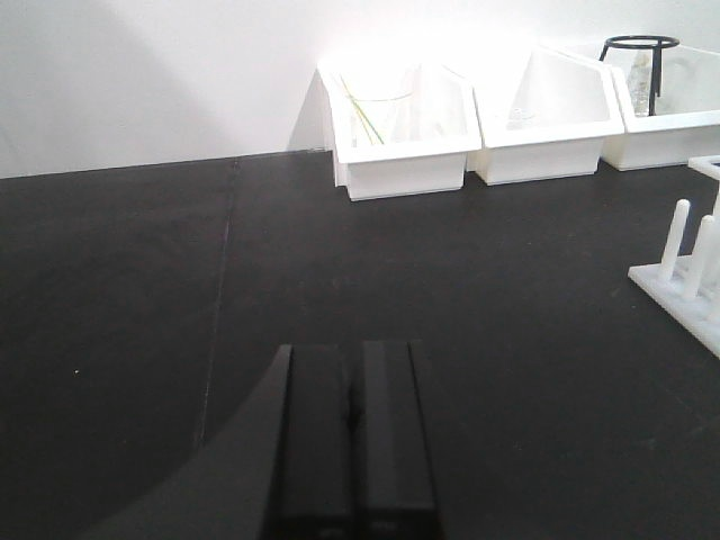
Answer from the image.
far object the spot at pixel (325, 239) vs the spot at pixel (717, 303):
The spot at pixel (325, 239)
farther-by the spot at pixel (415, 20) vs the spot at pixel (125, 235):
16.2 centimetres
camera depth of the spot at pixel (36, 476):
31.5 centimetres
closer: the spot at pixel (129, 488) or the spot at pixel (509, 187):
The spot at pixel (129, 488)
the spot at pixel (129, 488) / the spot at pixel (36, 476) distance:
5.8 centimetres
